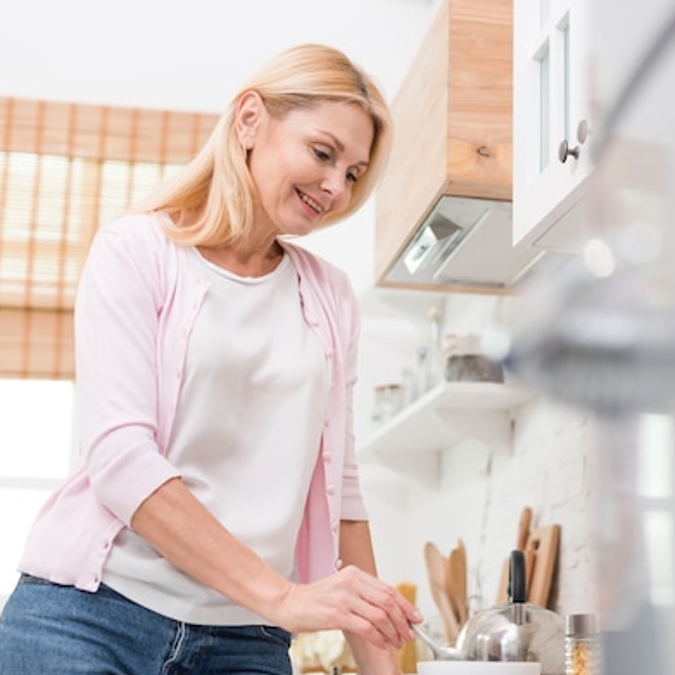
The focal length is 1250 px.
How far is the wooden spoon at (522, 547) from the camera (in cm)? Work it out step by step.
Edges: (526, 506), (504, 600)
Actual size parallel to the image plane: about 19.8 cm
Apparent size = sqrt((526 - 504)^2 + (600 - 506)^2) = 97 px
Depth = focal length * actual size / apparent size = 1250 * 19.8 / 97 = 255.2 cm
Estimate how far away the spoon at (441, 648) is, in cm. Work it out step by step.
Edges: (412, 627), (464, 658)
Actual size parallel to the image plane: about 7.5 cm
Apparent size = sqrt((464 - 412)^2 + (658 - 627)^2) = 61 px
Depth = focal length * actual size / apparent size = 1250 * 7.5 / 61 = 153.7 cm
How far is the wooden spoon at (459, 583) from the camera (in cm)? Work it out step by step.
Edges: (456, 542), (459, 627)
Actual size parallel to the image plane: about 19.5 cm
Apparent size = sqrt((459 - 456)^2 + (627 - 542)^2) = 85 px
Depth = focal length * actual size / apparent size = 1250 * 19.5 / 85 = 286.8 cm
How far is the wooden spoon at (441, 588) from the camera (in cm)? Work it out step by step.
Edges: (431, 541), (453, 643)
Actual size parallel to the image plane: about 24.3 cm
Apparent size = sqrt((453 - 431)^2 + (643 - 541)^2) = 104 px
Depth = focal length * actual size / apparent size = 1250 * 24.3 / 104 = 292.1 cm
